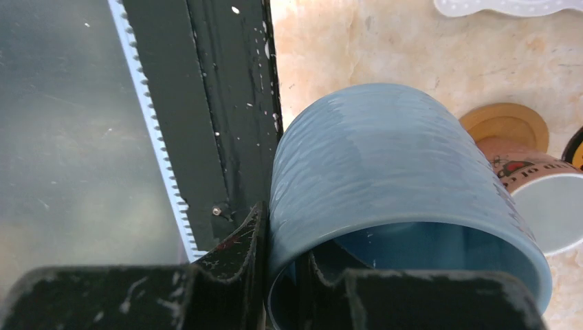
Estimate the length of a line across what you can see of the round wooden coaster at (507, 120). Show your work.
Physical size ≈ 7.6 cm
Edges: (462, 117), (548, 130)
Apparent size = √((548 - 462)² + (130 - 117)²) = 87 px
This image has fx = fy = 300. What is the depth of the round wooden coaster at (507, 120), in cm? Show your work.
Distance from the camera = focal length × physical size / apparent size = 300 × 7.6 / 87 = 26.2 cm
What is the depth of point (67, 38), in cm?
25.9
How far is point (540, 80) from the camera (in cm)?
24.3
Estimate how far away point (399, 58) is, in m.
0.245
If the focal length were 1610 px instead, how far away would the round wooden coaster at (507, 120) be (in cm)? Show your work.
Distance from the camera = focal length × physical size / apparent size = 1610 × 7.6 / 87 = 140.6 cm
